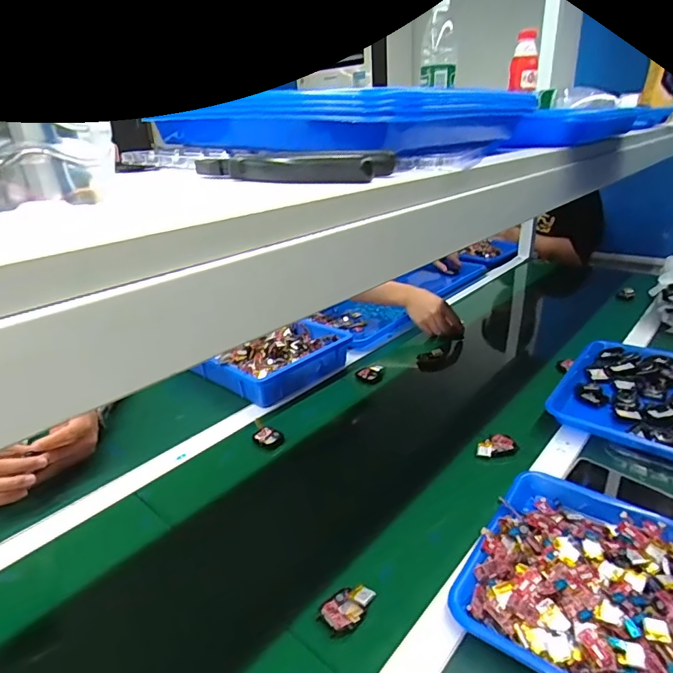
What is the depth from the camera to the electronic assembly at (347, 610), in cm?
47.7
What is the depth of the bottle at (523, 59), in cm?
109.7
